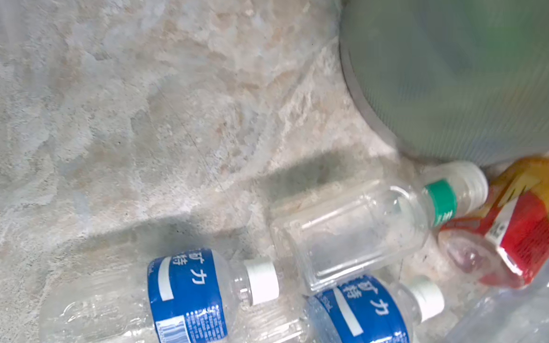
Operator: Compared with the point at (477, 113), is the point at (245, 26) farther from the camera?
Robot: Yes
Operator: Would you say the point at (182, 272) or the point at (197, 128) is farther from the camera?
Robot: The point at (197, 128)
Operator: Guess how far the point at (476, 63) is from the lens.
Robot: 21.7 centimetres
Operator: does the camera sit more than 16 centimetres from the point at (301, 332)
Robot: Yes
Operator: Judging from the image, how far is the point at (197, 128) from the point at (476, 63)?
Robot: 19.6 centimetres
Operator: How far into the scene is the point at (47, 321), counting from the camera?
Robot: 21.8 centimetres
